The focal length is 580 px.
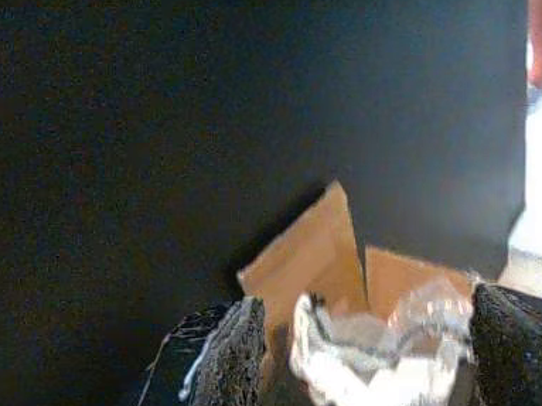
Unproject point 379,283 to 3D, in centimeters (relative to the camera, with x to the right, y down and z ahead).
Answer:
(11.5, 8.6, 60.4)

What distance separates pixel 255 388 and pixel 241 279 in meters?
0.350

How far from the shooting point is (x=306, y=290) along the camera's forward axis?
1.708ft

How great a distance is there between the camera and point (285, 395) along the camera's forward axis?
1.620 feet

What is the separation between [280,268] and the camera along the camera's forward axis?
0.484 m

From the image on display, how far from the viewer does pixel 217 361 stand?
0.077m

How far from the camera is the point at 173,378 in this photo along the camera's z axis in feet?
0.247

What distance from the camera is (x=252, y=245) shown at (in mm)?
472

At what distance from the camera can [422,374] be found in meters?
0.458

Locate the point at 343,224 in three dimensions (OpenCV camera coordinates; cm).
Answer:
(6.8, 2.1, 54.7)

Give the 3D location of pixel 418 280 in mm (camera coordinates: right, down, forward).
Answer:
(147, 78, 565)

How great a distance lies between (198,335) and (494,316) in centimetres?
4.8

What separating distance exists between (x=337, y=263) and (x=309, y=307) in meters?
0.066

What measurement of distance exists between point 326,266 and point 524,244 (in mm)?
713

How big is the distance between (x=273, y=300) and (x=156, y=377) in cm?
41.2

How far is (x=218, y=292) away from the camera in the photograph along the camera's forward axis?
0.453 m

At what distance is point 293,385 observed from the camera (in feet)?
1.650
